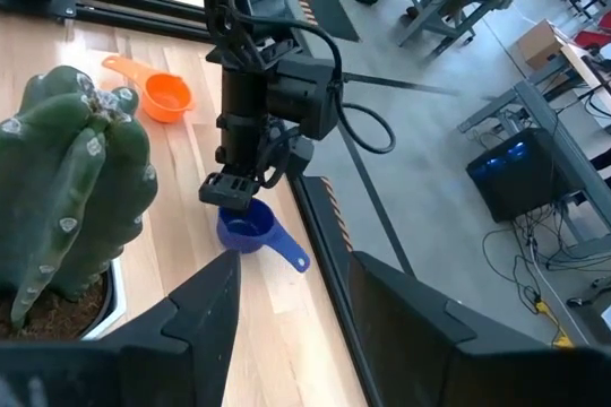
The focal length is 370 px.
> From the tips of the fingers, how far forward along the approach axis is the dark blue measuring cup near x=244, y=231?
Along the tool axis, the dark blue measuring cup near x=244, y=231 sits beyond the tool tip by 36.5 centimetres.
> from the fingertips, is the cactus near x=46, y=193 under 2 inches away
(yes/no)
No
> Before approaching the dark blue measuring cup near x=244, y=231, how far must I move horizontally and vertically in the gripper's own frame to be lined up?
The sideways and vertical offset from the gripper's axis to the dark blue measuring cup near x=244, y=231 is 3.1 centimetres to the left and 16.0 centimetres down.
